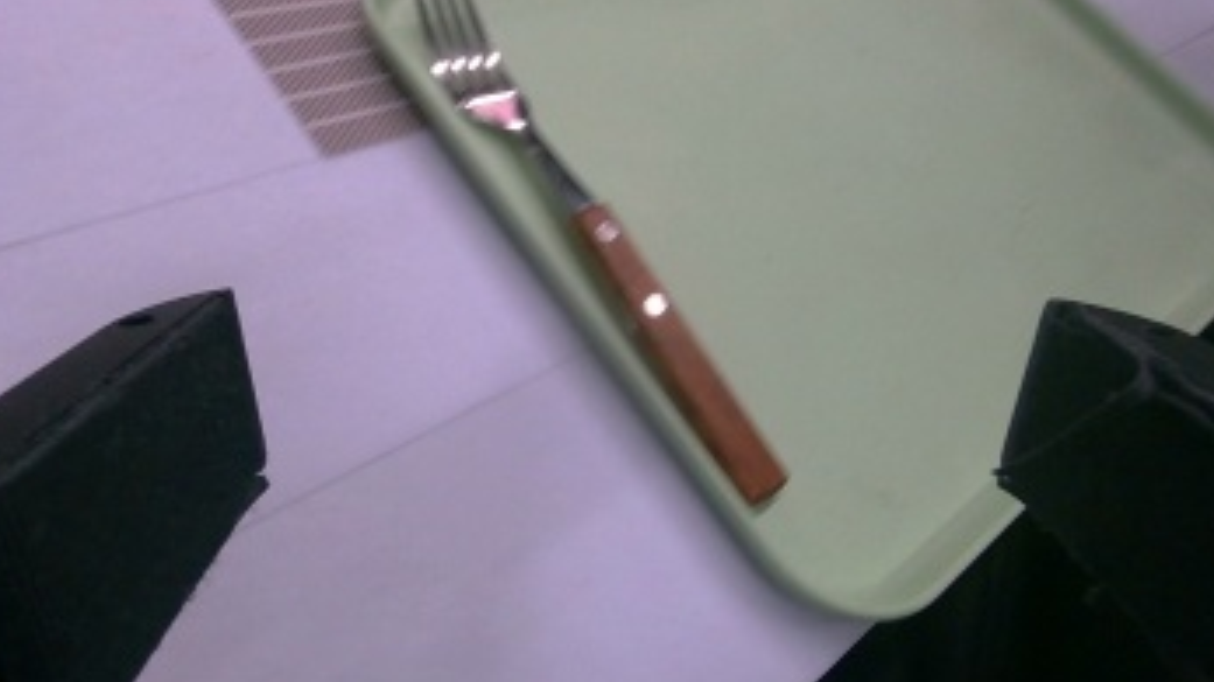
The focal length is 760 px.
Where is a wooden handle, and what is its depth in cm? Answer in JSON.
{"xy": [697, 386], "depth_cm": 20.9}
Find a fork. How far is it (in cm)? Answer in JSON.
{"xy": [470, 71], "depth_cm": 25.6}
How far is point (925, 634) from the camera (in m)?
0.209
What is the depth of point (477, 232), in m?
0.230
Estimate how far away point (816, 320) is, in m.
0.248
